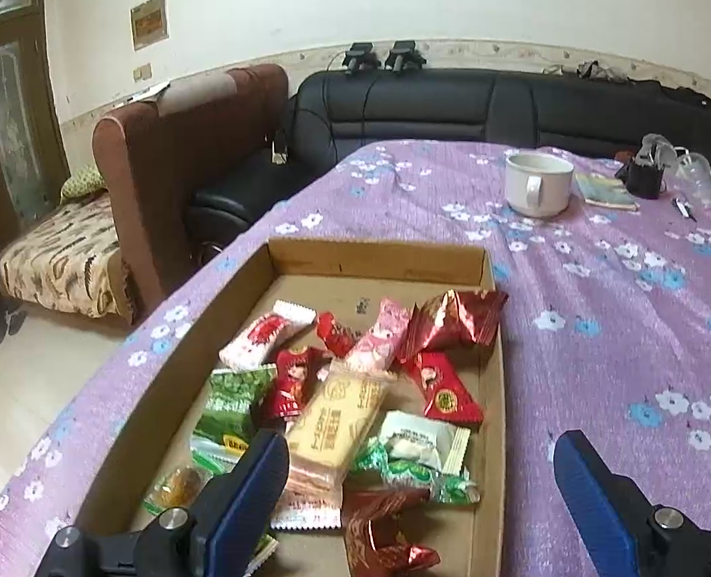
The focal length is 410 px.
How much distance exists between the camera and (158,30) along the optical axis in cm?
182.3

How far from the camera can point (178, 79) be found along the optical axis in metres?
1.966

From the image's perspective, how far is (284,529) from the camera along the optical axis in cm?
18.0

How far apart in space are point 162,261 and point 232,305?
114.7 cm

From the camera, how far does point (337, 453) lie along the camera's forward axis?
187 mm

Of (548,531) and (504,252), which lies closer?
(548,531)

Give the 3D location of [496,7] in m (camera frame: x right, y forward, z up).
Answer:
(0.511, 1.319, 1.161)

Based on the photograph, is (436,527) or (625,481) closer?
(625,481)

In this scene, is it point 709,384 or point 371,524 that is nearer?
point 371,524

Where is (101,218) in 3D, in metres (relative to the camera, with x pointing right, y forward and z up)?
(-1.318, 1.815, 0.379)

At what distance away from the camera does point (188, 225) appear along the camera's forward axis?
53.96 inches

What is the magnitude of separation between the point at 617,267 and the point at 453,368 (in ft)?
0.755

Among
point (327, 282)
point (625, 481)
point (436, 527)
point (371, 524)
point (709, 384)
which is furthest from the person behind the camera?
point (327, 282)

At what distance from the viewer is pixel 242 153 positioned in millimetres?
1577

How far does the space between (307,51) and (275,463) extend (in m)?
1.971

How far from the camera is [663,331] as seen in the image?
0.264 m

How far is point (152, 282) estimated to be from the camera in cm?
134.0

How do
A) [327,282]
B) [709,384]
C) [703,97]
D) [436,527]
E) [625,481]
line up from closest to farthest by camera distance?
[625,481], [436,527], [709,384], [327,282], [703,97]

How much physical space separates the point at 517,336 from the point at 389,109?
1.383 metres

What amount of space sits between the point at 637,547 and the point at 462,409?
6.59 inches

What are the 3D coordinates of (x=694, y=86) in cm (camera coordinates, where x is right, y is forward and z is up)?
(134.8, 112.6, 90.6)

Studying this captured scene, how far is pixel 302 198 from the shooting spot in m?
0.538

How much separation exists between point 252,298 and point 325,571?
0.237 m
